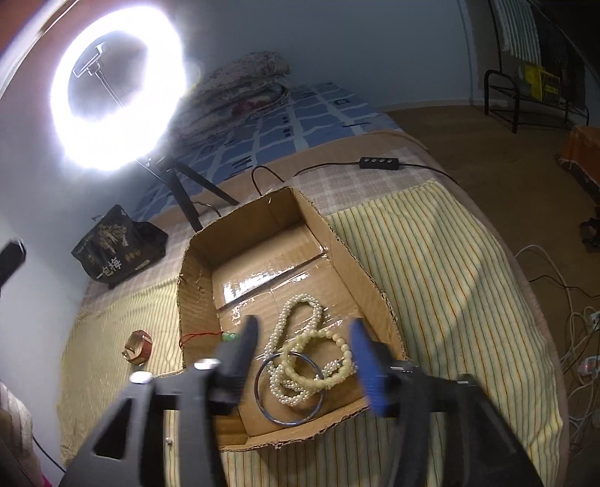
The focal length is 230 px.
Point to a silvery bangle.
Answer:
(263, 397)

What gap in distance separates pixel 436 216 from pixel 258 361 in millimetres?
271

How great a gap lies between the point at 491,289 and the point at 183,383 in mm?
271

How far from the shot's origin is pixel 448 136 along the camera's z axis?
96.8 cm

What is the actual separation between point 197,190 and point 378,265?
548 millimetres

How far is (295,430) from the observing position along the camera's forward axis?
0.492 feet

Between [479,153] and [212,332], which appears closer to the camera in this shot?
[212,332]

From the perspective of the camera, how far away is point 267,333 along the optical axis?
9.44 inches

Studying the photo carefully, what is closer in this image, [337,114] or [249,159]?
[249,159]

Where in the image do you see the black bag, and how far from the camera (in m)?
[120,245], 0.376 m

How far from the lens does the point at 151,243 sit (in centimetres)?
39.7

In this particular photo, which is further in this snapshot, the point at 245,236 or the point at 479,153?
the point at 479,153

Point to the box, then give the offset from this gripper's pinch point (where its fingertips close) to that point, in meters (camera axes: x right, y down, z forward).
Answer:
(285, 244), offset (-0.023, -0.058, 0.180)

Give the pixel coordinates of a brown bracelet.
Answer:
(138, 347)

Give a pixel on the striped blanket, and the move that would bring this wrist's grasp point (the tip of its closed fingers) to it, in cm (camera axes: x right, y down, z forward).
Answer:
(431, 262), offset (14.1, -3.4, 9.5)

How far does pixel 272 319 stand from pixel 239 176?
390 millimetres

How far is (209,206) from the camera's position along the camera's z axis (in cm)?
47.2

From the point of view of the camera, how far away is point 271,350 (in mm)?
218

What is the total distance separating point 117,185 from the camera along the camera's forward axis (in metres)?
0.697

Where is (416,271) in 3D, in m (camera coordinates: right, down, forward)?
(0.122, 0.012, 0.226)

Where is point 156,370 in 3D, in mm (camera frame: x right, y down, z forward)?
(-208, 158, 254)

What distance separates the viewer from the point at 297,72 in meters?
1.114
